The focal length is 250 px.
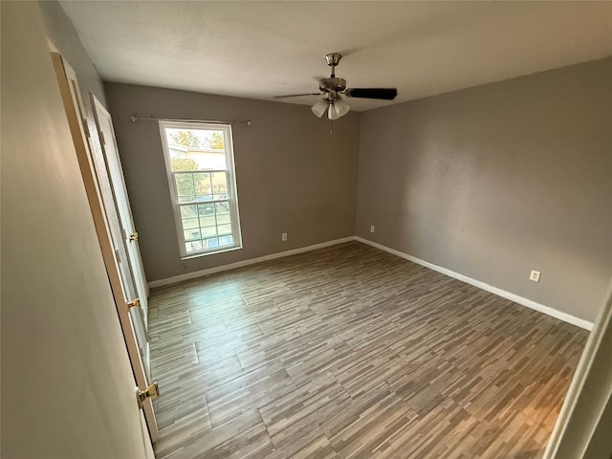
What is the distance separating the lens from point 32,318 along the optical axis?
0.37 m

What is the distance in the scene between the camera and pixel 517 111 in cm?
252

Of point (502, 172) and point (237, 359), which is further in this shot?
point (502, 172)

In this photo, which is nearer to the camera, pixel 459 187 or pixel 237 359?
pixel 237 359

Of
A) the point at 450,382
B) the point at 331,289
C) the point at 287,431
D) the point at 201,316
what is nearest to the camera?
the point at 287,431

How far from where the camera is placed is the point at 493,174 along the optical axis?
280 cm

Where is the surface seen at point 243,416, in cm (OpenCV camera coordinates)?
(-41, 121, 159)

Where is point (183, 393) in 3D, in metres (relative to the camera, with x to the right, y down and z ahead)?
(-0.88, 1.17, 1.75)

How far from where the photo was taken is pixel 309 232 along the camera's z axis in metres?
4.32

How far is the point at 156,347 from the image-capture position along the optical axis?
2.17 meters

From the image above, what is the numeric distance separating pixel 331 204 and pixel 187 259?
8.17 feet

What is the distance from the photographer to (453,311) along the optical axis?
263cm

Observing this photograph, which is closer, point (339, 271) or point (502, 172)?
point (502, 172)

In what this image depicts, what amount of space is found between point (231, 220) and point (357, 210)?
2.39 m

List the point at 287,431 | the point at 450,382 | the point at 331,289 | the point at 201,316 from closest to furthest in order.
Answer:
the point at 287,431 < the point at 450,382 < the point at 201,316 < the point at 331,289

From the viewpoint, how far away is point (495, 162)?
2766 mm

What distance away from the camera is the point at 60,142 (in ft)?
2.00

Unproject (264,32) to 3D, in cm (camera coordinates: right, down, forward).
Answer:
(-26, -125, 156)

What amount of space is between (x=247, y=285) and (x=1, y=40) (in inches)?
119

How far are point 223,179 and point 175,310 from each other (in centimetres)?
175

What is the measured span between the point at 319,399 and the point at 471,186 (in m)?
2.90

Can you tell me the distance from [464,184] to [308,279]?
2.34m

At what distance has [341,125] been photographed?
13.5ft
